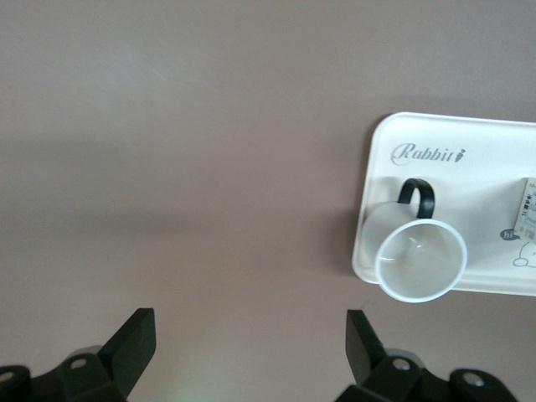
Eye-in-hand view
Looking at this image, is the gripper to the left of the tray at column 477, row 162? (Y/N)
Answer: Y.
Is the cup farther than 6.3 inches from the gripper's fingertips by straight-line distance? (Y/N)
Answer: Y.
Judging by the image, which way, down or up, should the tray at column 477, row 162 go to reach the cup?
Answer: down
Looking at the image, are the gripper's fingertips to the left or to the right of the handle?
Answer: left
